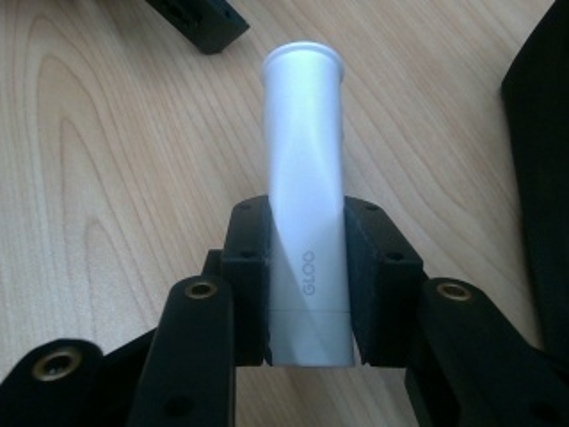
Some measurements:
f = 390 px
Operator: Could you estimate how far pixel (x=278, y=273) is from the camera? In inches, please.
Robot: 3.5in
Operator: Next, the distance between pixel (x=509, y=226) and pixel (x=278, y=273). In inches, please.
Robot: 4.1in
Operator: Would you say pixel (x=132, y=372) or pixel (x=287, y=31) is farther from the camera?
Robot: pixel (x=287, y=31)
Operator: Which lies at a shorter distance from the camera: pixel (x=393, y=294) or pixel (x=500, y=152)?
Robot: pixel (x=393, y=294)
Operator: Checking: how far is pixel (x=322, y=121) from my camera right now? In inches, please.
Robot: 3.9in
